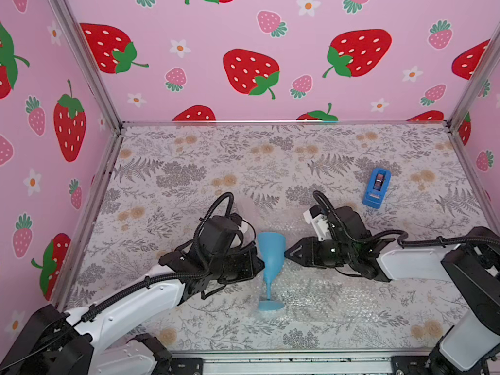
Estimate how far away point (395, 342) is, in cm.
80.2
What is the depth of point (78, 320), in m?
0.453
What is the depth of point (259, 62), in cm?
109.7
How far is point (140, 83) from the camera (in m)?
1.142
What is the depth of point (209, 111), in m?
1.237
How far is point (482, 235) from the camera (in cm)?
52.1
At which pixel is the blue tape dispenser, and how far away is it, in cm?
(378, 183), 102.6 cm
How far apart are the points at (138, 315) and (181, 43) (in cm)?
77.9
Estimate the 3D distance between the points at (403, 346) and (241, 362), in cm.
36.5
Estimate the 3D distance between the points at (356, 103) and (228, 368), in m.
0.872
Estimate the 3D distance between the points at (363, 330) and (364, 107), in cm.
71.4
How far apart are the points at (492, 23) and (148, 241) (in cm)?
113.5
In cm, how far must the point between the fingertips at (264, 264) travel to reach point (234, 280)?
10.0
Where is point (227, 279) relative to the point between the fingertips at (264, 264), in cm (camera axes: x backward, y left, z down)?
10.8, 7.6, -0.1
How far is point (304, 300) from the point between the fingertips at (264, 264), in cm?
13.5
